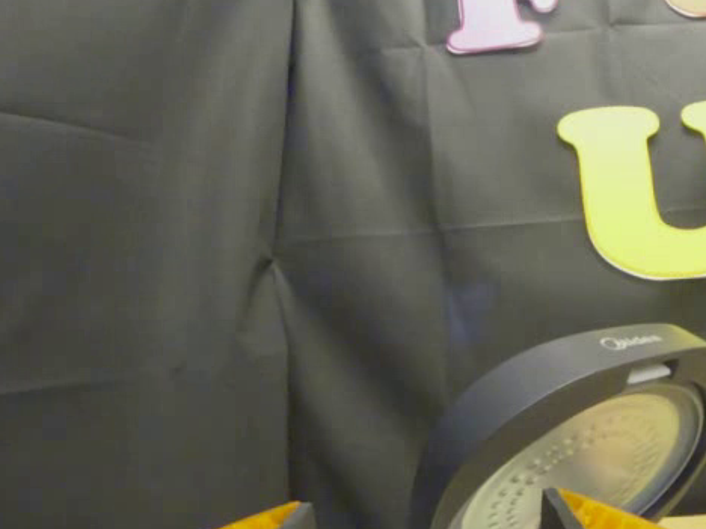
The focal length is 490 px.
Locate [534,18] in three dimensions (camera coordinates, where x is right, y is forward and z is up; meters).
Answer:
(0.336, 0.778, 0.551)

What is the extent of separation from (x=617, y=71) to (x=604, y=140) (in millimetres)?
171

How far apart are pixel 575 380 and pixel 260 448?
0.750 metres

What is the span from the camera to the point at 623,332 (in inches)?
8.55

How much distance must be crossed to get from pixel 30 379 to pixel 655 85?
1.088 metres

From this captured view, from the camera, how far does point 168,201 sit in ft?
2.490

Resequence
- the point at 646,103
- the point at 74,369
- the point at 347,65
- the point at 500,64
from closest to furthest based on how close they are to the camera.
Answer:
the point at 74,369 < the point at 646,103 < the point at 500,64 < the point at 347,65

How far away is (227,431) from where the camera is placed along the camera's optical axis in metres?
0.768

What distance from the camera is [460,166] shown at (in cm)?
79.2

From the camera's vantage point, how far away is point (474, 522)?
0.251 m

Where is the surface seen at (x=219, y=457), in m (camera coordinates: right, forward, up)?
(-0.237, 0.739, -0.367)

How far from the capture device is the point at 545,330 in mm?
688

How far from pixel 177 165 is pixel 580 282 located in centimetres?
69.9

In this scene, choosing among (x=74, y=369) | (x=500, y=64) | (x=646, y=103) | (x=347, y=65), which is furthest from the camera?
(x=347, y=65)

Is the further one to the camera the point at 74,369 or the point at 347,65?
the point at 347,65

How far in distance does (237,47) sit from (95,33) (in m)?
0.353

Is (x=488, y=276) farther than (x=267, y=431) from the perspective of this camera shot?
No

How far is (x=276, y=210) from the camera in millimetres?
956

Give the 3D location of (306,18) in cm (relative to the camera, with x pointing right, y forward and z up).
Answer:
(-13.6, 104.4, 68.3)

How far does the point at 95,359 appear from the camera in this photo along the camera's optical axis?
610 mm

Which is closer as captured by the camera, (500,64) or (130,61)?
(130,61)

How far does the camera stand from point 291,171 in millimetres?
947

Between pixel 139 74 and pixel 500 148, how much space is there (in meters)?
0.646
